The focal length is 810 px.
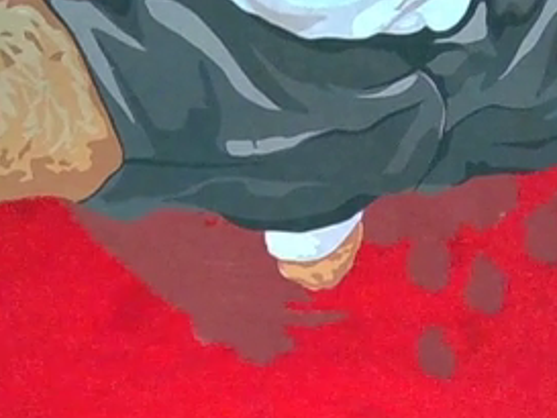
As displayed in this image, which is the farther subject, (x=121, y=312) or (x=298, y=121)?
(x=298, y=121)

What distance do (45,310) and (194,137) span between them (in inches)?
2.38

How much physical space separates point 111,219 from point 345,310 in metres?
0.075

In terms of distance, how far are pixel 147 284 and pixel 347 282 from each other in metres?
0.062

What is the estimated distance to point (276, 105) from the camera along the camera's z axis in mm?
229

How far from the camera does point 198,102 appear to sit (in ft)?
0.709

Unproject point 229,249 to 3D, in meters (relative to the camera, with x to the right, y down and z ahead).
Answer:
(-0.013, 0.011, 0.219)

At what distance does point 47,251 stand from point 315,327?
0.264 ft

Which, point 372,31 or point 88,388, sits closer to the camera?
point 88,388

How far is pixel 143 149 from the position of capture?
20.7 cm

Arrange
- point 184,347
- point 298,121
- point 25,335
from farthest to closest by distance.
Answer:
1. point 298,121
2. point 184,347
3. point 25,335

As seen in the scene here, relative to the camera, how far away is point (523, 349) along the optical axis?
26.8cm

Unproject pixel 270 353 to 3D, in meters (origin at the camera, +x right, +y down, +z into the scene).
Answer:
(-0.002, 0.040, 0.222)

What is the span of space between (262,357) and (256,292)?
0.018 m

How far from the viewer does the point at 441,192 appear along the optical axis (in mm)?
258

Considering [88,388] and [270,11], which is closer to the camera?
[88,388]

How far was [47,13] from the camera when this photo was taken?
197mm

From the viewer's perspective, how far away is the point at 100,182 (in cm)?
20.1

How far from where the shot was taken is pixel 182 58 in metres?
0.214

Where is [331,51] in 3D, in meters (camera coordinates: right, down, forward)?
(0.014, -0.044, 0.239)

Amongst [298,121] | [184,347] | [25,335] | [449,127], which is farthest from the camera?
[449,127]

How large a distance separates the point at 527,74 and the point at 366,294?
0.096 m

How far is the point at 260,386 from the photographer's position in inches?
8.61
